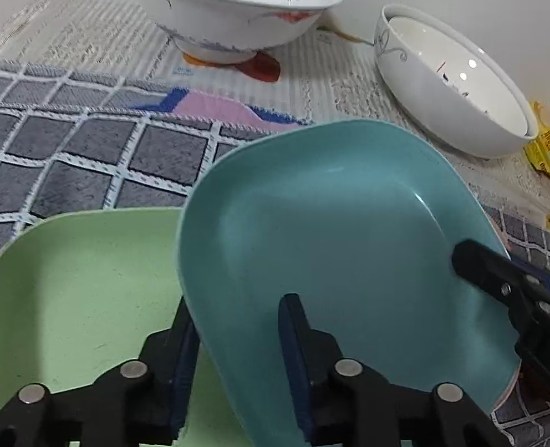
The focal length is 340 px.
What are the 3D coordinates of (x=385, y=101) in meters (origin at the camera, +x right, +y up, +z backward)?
(0.106, 0.113, -0.297)

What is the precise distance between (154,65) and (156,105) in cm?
6.1

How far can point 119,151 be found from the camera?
167 mm

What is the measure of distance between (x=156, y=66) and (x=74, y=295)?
18.2 centimetres

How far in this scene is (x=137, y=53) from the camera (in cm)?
23.2

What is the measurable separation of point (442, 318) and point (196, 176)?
14.4 centimetres

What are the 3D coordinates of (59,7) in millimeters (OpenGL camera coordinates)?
(-210, 219, -240)

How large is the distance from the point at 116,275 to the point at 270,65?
21.7 centimetres

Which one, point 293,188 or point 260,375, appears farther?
point 293,188

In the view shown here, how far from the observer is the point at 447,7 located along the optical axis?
1.015 ft

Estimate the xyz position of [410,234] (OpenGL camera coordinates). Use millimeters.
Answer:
(68, -5, -161)

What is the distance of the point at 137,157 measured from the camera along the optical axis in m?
0.168

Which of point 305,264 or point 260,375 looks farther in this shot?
point 305,264

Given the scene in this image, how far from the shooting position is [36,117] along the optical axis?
16.9 cm

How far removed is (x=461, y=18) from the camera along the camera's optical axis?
0.317 metres

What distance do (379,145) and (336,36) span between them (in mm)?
241

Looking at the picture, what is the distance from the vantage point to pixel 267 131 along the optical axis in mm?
204

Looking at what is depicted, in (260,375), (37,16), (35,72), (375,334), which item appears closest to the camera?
(260,375)

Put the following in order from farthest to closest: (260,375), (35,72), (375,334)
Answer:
1. (35,72)
2. (375,334)
3. (260,375)

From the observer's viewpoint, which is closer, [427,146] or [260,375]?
[260,375]

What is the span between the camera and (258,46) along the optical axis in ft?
0.718

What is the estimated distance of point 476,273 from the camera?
0.457 feet

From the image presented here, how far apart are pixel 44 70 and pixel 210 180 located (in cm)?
18.6
